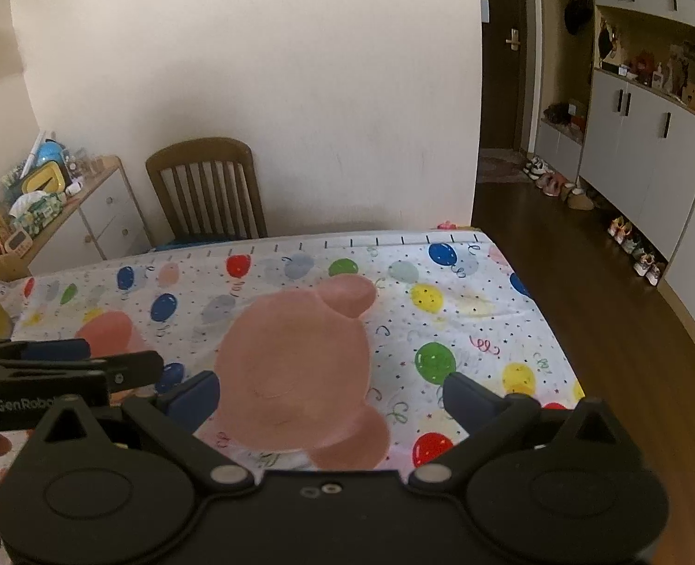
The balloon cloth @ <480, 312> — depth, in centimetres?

about 39.7 centimetres

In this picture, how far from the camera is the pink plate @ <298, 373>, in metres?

about 0.353 metres

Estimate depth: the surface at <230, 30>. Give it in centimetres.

about 80.7 centimetres

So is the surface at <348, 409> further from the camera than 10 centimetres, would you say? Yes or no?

yes

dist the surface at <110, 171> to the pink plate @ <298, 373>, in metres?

about 1.108 metres

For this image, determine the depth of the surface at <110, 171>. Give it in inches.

about 38.0 inches

